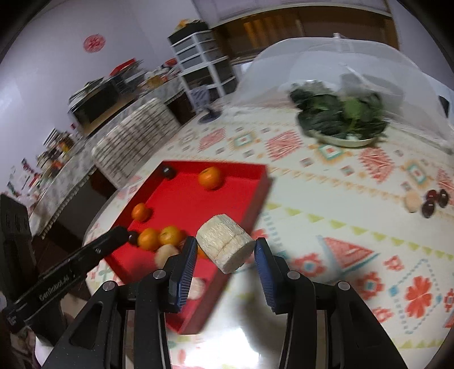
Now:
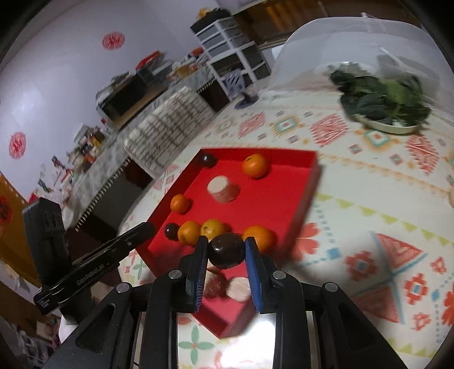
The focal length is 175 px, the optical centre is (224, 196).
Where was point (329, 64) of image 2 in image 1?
[293, 82]
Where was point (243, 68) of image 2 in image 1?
[212, 82]
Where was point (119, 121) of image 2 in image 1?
[88, 128]
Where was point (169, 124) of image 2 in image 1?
[136, 135]
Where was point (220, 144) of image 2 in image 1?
[181, 157]
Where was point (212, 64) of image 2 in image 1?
[183, 76]
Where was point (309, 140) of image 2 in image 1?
[264, 154]
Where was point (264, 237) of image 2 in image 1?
hidden
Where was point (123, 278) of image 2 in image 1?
[89, 284]
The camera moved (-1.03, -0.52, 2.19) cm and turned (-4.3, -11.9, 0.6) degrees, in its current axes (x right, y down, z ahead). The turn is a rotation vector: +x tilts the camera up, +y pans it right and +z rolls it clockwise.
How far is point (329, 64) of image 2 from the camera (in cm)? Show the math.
Match in image 1: (293, 82)
Lens distortion: too large to triangulate
Estimated depth: about 32.3 cm
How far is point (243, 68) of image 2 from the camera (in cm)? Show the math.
Match in image 1: (212, 82)
Lens distortion: too large to triangulate
Estimated depth: about 112.6 cm
